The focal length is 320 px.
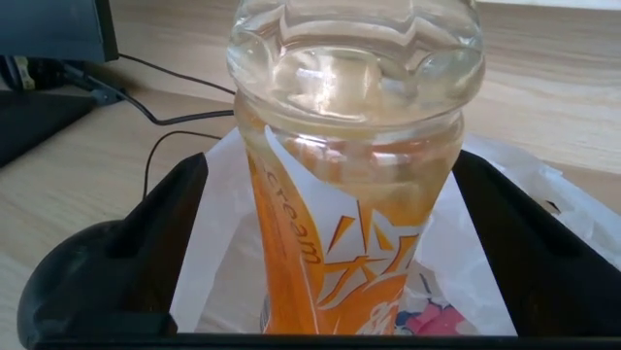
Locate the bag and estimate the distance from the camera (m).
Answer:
(467, 282), 0.199 m

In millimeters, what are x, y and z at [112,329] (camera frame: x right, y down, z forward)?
(-37, 29, 60)

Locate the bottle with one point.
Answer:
(355,195)

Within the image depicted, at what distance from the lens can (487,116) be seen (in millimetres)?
343

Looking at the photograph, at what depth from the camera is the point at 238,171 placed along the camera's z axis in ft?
0.590

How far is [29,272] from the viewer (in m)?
0.232

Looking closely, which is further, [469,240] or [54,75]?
[54,75]

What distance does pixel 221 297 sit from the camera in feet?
0.641

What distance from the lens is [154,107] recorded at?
1.414 feet

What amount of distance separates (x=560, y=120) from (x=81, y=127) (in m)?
0.539

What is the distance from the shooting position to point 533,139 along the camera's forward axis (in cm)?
34.0

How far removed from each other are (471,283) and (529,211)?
0.433 feet

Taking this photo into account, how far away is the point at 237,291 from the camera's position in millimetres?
202

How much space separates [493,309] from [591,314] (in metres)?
0.149

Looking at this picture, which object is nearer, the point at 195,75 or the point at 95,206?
the point at 95,206

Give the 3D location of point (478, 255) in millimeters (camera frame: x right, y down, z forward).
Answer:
(108, 50, 201)

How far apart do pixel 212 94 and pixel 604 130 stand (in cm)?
44.9

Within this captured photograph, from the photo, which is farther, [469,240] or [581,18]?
[581,18]

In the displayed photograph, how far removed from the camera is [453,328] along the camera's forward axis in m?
0.198
